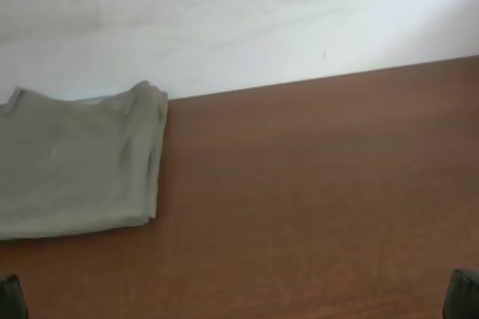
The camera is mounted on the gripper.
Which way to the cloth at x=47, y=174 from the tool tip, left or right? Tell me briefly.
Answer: Easy: left.
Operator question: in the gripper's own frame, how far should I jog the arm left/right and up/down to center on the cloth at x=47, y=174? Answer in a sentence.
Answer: You'd move 196 mm left and 154 mm down.
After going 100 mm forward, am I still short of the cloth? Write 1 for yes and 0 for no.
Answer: 1
